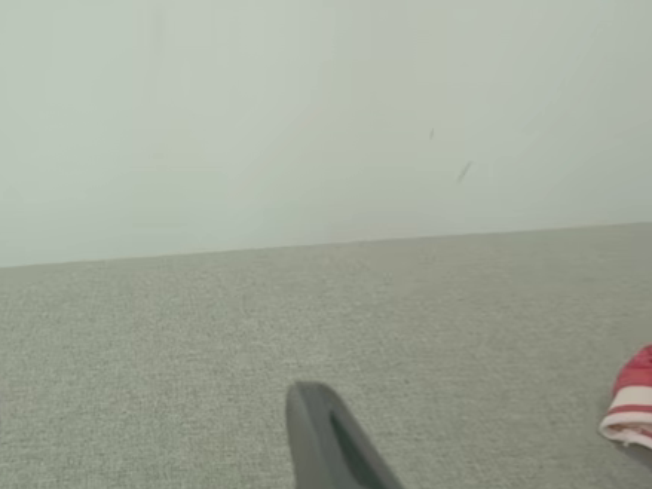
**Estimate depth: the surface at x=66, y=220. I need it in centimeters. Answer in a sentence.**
The distance from the camera to the surface at x=66, y=220 is 63.8 centimeters.

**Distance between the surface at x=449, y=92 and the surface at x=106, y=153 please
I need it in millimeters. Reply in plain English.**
Straight-line distance, the surface at x=449, y=92 to the surface at x=106, y=153: 296 millimeters.

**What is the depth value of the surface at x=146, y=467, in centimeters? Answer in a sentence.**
The surface at x=146, y=467 lies at roughly 27.2 centimeters from the camera.

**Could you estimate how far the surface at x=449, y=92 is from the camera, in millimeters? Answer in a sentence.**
Along the camera's viewing axis, the surface at x=449, y=92 is 688 millimeters out.

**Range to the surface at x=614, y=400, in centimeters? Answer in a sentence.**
Looking through the camera, the surface at x=614, y=400 is about 31.8 centimeters away.

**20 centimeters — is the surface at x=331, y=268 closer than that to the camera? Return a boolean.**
False

